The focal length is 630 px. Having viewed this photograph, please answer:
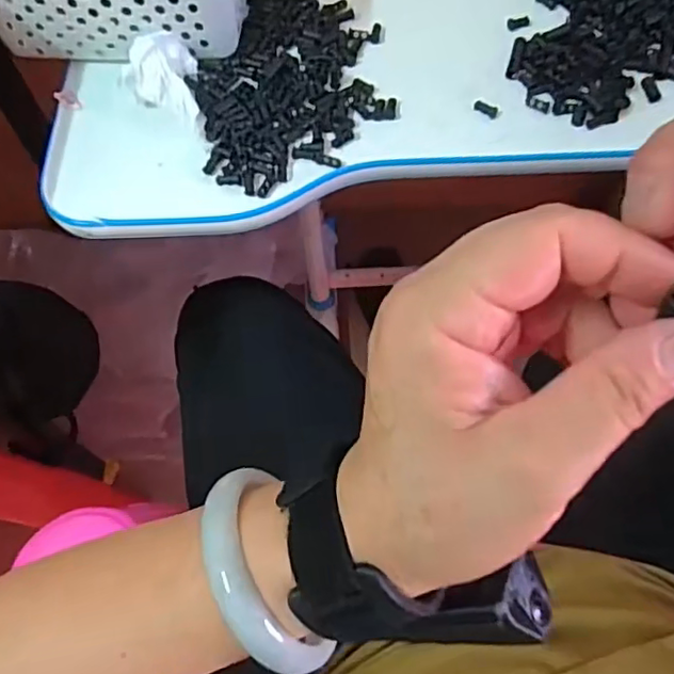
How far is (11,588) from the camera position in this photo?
0.241 meters

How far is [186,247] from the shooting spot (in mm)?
854

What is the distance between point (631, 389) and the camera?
0.485 feet

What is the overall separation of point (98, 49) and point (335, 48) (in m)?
0.173

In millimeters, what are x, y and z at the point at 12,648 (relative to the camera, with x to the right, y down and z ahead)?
(-117, 112, 231)

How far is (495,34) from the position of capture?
18.45 inches

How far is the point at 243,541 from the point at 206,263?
700 mm

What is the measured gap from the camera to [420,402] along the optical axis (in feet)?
0.512

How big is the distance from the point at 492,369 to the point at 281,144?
0.313m

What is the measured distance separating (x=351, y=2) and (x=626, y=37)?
0.209 meters

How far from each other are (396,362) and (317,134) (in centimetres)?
30.9

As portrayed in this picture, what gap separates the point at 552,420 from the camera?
5.85 inches

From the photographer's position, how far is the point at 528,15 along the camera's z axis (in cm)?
47.4

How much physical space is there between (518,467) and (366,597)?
64 millimetres

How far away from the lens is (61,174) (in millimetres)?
428

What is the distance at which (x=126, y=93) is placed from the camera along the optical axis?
448 millimetres

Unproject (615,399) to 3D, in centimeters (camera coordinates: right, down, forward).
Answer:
(6.6, 1.4, 14.8)

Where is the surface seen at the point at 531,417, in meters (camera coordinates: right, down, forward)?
(0.047, 0.019, 0.150)
